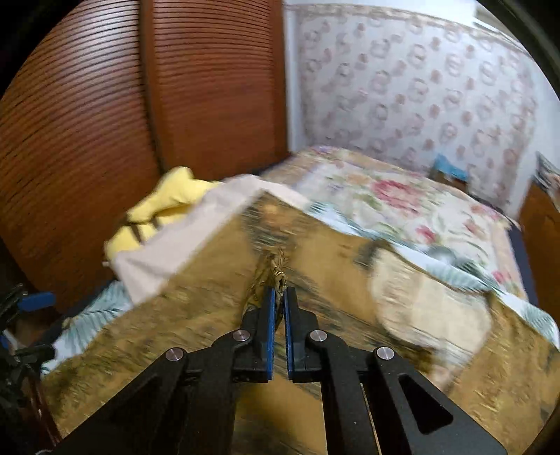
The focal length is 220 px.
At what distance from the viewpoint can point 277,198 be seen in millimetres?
286

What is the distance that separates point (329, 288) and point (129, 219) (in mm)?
501

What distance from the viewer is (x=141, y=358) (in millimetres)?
146

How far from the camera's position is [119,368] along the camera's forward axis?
134mm

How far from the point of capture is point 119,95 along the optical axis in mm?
439

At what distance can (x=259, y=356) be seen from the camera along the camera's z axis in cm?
7.1

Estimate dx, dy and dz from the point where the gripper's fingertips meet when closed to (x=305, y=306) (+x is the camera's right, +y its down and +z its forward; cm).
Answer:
(2.2, 2.2, 5.7)

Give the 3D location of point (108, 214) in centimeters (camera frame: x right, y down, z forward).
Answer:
(-58.0, -9.0, 57.5)

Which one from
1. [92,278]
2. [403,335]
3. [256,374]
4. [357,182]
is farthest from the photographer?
[357,182]

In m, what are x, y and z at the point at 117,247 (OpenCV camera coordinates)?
(-0.384, 0.018, 0.414)

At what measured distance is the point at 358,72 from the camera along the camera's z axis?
131.9cm

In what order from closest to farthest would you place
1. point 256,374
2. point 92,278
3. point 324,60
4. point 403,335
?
1. point 256,374
2. point 403,335
3. point 92,278
4. point 324,60

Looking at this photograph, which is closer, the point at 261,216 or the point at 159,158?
the point at 261,216

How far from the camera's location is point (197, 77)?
1.982ft

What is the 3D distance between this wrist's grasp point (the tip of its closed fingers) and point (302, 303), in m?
0.07

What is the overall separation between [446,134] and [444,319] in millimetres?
1792

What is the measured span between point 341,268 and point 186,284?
0.517 ft

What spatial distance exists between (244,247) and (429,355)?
0.697 ft

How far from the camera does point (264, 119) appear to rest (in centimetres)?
99.0

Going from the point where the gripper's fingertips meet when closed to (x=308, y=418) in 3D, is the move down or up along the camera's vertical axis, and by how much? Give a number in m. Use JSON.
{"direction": "down", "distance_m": 0.090}

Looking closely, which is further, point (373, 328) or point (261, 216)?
point (261, 216)

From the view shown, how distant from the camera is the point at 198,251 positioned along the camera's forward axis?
219 mm

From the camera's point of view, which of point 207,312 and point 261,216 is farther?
point 261,216

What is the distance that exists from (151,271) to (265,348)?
0.18 m

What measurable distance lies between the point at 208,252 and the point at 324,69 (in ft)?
6.61

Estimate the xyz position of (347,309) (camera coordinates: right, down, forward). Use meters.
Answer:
(0.062, 0.063, 0.186)

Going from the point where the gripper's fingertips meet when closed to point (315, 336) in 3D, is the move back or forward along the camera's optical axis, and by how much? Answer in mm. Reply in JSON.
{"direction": "back", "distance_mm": 51}
